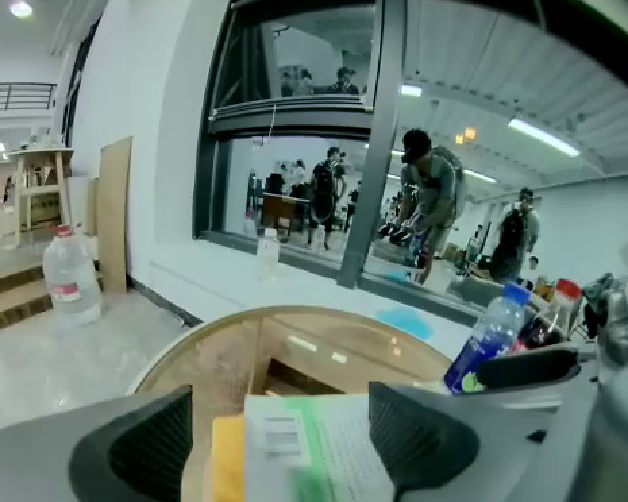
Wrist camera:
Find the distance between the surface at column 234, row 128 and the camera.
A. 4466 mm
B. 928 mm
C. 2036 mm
B.
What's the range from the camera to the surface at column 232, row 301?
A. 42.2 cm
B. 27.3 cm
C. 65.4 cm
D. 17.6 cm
C.
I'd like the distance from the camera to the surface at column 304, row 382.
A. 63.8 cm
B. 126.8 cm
A.
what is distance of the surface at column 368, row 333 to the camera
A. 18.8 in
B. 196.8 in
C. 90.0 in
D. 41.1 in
A.
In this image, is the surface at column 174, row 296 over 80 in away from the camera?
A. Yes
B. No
B.
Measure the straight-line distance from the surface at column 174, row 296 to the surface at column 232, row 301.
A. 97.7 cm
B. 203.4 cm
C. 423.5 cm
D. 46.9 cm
D.
